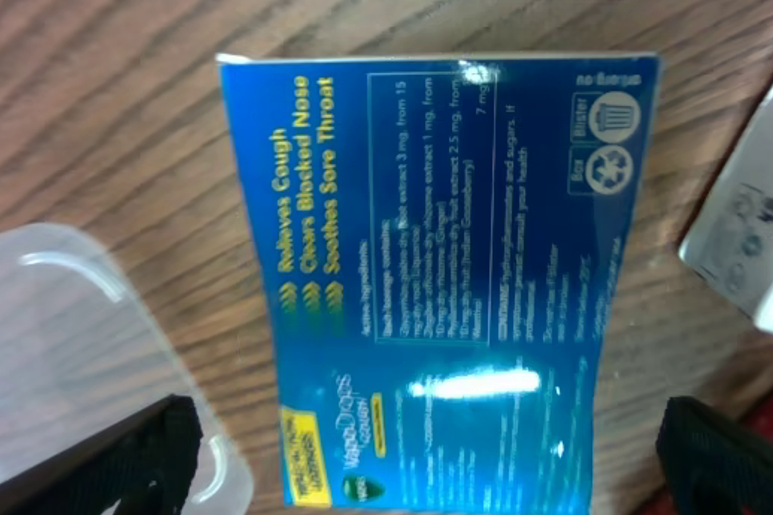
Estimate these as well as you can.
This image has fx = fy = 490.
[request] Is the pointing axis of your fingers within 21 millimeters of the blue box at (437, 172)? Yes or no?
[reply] no
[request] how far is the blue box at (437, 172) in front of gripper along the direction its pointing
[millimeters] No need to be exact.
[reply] 17 millimeters
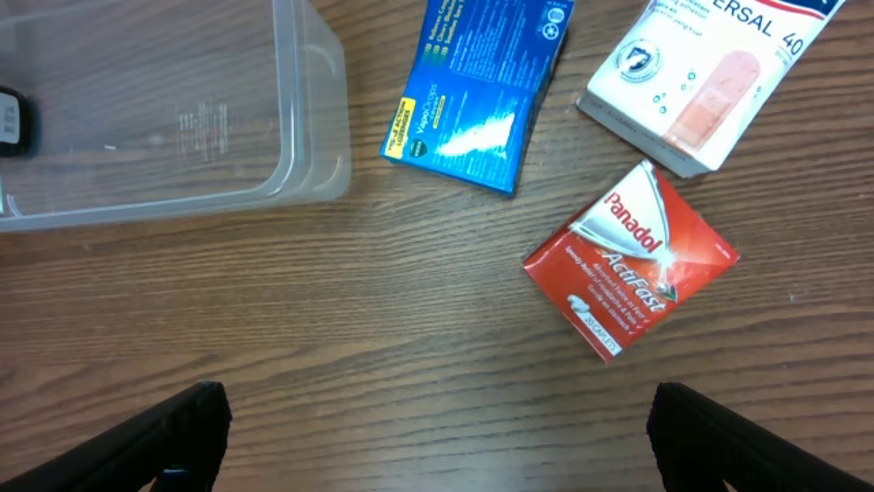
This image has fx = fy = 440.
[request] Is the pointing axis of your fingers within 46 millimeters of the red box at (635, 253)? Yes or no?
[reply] no
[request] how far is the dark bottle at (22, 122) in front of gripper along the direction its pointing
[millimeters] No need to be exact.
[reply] 268 millimeters
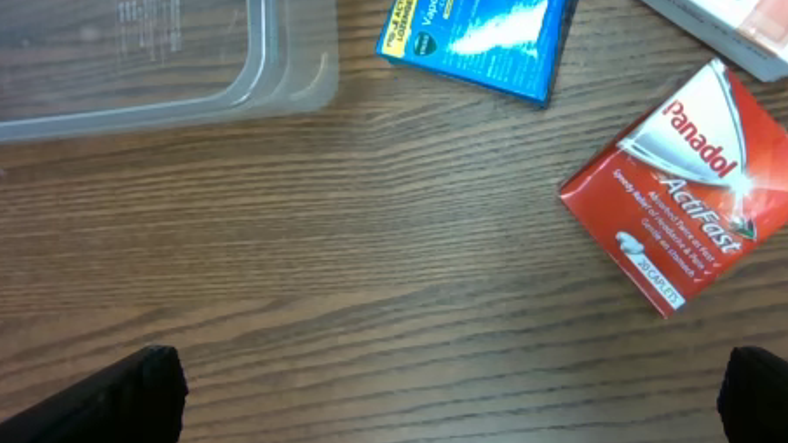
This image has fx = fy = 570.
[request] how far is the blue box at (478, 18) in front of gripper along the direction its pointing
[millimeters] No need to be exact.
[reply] 182 millimeters
